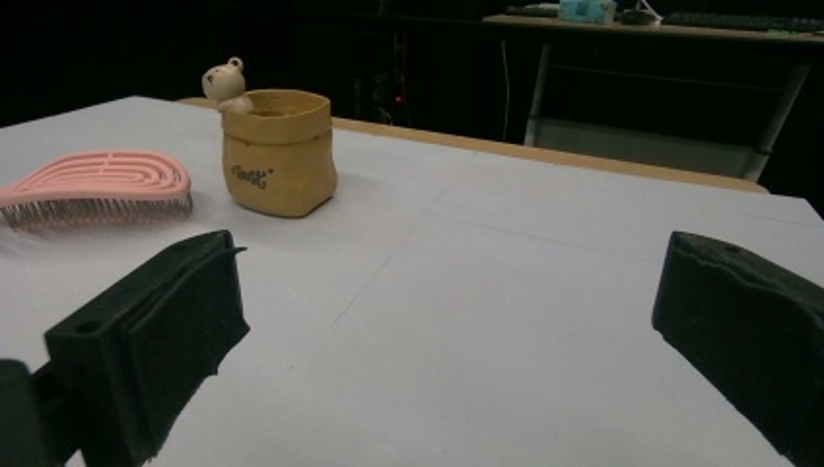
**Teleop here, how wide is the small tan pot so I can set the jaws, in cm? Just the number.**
7.5

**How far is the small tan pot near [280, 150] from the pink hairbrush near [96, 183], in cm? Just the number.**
12.9

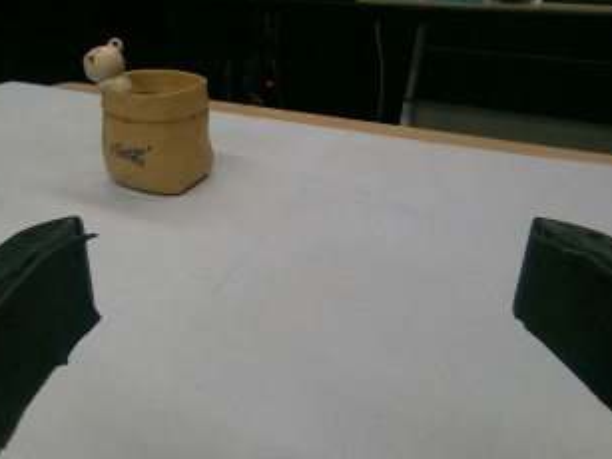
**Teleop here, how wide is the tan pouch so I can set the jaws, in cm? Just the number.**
7.7

